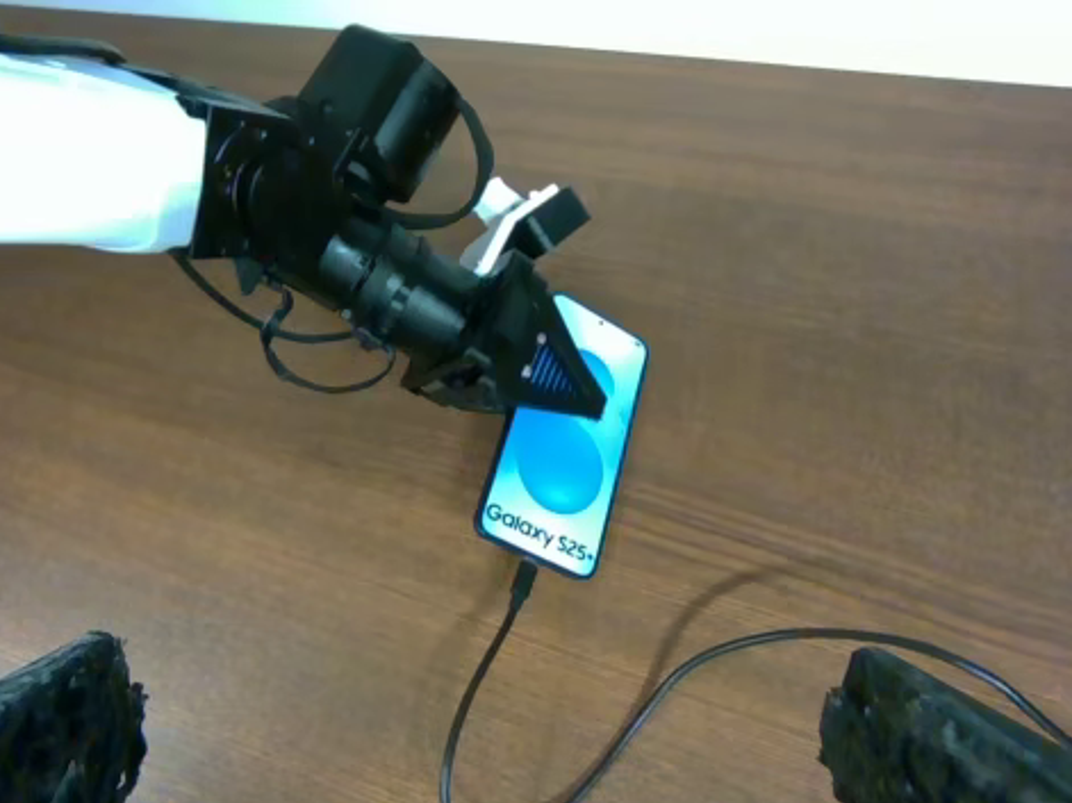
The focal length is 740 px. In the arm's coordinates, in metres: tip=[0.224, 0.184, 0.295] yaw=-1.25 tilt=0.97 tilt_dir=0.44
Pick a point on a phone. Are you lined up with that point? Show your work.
Phone: pixel (545, 510)
Spot straight below the gripper: (598, 798)
Error right in the picture: about -0.019 m
Error up in the picture: about 0.140 m
Picture right, in the arm's axes = (cos(yaw), sin(yaw)) = (cos(-1.25), sin(-1.25)) = (0.315, -0.949)
Picture up, in the arm's axes = (-sin(yaw), cos(yaw)) = (0.949, 0.315)
Move = error right * picture right + error up * picture up = -0.019 * (0.315, -0.949) + 0.140 * (0.949, 0.315) = (0.127, 0.062) m
Target = tip + move = (0.224, 0.184) + (0.127, 0.062) = (0.351, 0.246) m
Length of the move = sqrt(0.127^2 + 0.062^2) = 0.141 m
Lined up (within 0.02 m)? 0.141 >= 0.02, so no
